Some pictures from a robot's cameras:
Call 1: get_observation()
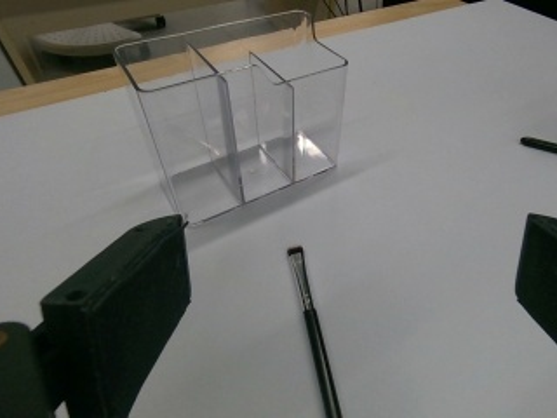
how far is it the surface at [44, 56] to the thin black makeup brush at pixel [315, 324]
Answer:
About 204.9 cm
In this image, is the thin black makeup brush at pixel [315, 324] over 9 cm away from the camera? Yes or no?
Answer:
Yes
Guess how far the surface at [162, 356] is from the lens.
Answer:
About 20.0 cm
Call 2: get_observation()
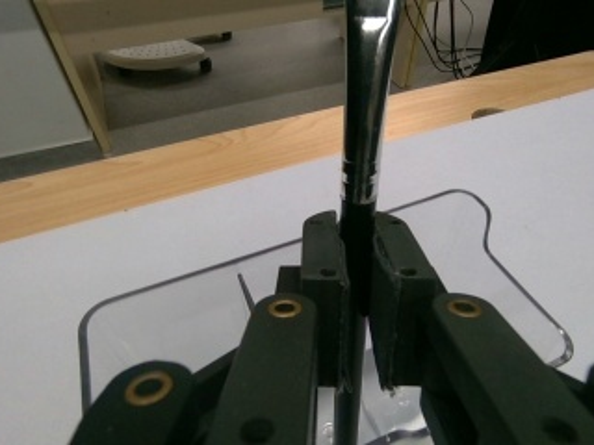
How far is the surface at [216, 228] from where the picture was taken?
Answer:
About 26.7 cm
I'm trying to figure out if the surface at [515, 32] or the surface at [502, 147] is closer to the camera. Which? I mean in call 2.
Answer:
The surface at [502, 147]
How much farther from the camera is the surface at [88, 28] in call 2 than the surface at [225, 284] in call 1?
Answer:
88.1 cm
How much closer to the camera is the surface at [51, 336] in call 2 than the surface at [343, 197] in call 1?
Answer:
5.8 cm
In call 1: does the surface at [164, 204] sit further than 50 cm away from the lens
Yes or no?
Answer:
No
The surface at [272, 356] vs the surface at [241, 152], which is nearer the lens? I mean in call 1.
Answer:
The surface at [272, 356]
